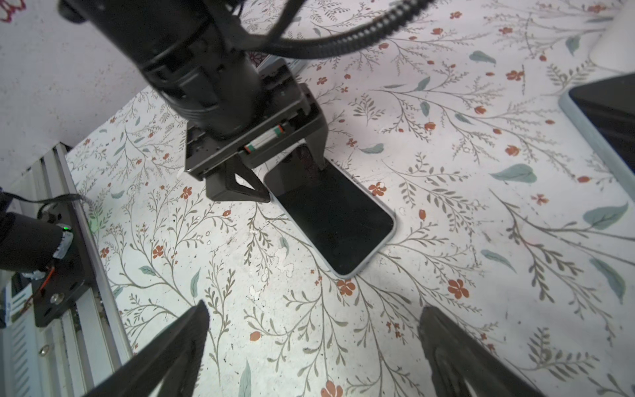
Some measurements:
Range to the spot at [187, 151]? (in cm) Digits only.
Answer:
16.7
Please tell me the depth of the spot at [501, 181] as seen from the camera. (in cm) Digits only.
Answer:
20.2
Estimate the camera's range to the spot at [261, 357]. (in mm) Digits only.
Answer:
190
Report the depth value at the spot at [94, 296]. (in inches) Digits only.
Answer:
10.7
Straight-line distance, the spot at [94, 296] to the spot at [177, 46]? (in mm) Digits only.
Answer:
318
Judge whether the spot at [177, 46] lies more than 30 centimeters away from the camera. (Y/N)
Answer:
N
